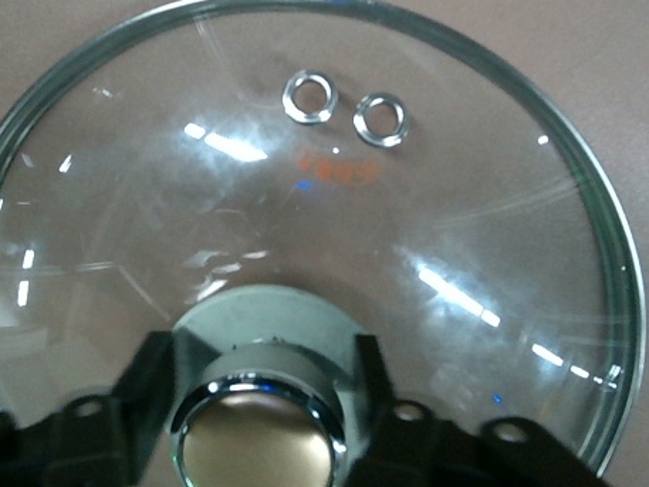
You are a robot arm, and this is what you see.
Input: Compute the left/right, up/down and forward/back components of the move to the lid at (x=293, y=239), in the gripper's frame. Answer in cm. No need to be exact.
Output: Right by 1 cm, up by 4 cm and forward by 3 cm
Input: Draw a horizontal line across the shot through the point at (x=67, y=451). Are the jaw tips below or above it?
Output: Above
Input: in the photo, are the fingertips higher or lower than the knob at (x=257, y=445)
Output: Higher
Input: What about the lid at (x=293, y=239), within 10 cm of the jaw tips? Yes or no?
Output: Yes
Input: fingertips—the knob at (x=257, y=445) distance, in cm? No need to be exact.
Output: 3 cm
